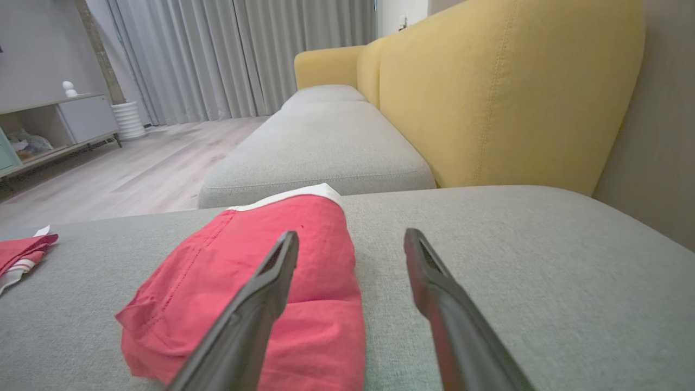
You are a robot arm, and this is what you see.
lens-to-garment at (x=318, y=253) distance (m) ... 0.20
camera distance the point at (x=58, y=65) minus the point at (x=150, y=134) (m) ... -0.73
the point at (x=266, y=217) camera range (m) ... 0.24
